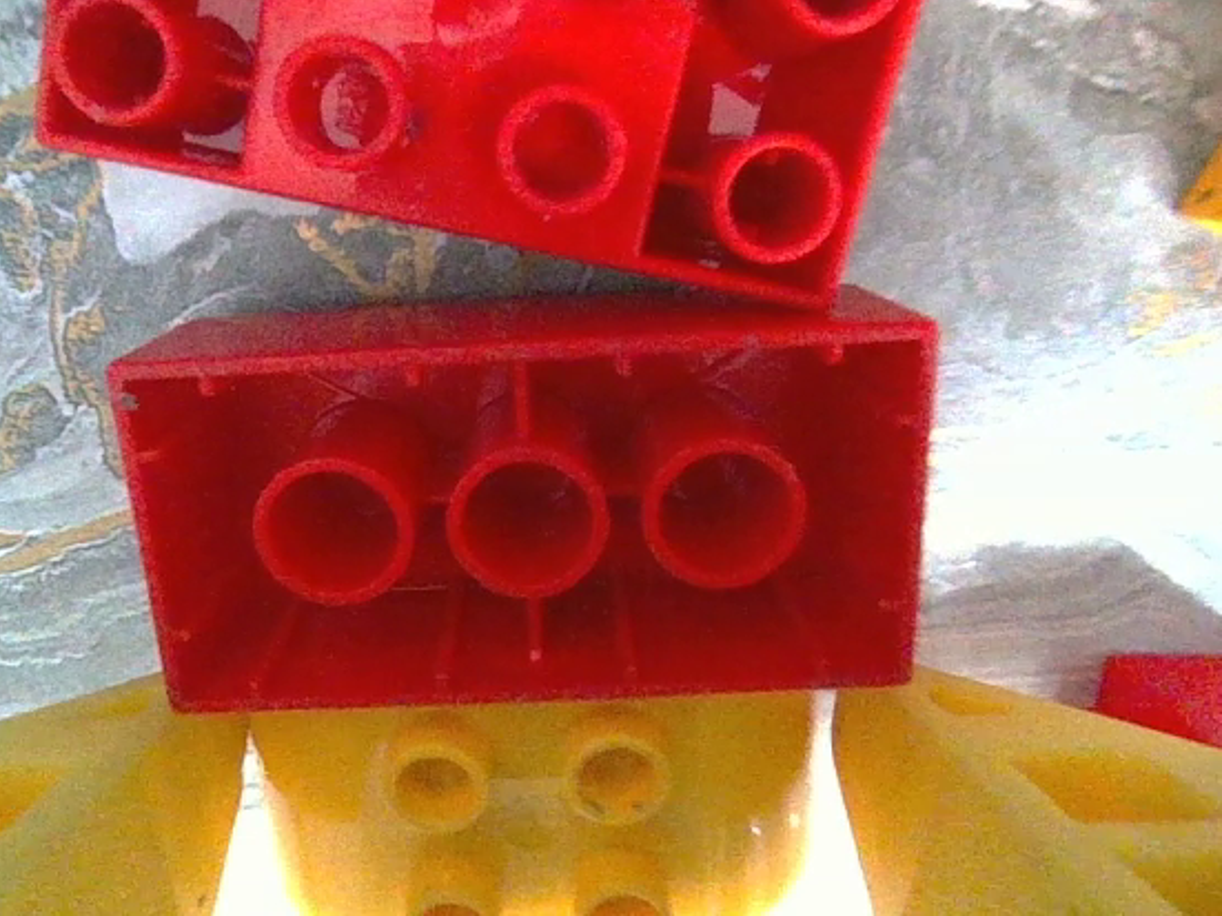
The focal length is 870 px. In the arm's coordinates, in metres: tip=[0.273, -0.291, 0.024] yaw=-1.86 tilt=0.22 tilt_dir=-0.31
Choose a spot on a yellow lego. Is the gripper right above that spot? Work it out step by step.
Yellow lego: at (524, 828)
Spot straight below the gripper: (535, 712)
Gap right in the image ≈ -0.001 m
Gap up in the image ≈ -0.007 m
Image right, in the arm's axes = (cos(yaw), sin(yaw)) = (cos(-1.86), sin(-1.86)) = (-0.285, -0.958)
Image up, in the arm's axes = (-sin(yaw), cos(yaw)) = (0.958, -0.285)
Move = gap right · image right + gap up · image up = -0.001 · (-0.285, -0.958) + (-0.007) · (0.958, -0.285) = (-0.006, 0.003) m
Goal = tip + move = (0.273, -0.291) + (-0.006, 0.003) = (0.267, -0.288) m
Distance to move = √((-0.006)² + 0.003²) = 0.007 m
Lined up (within 0.02 m)? 0.007 < 0.02, so yes
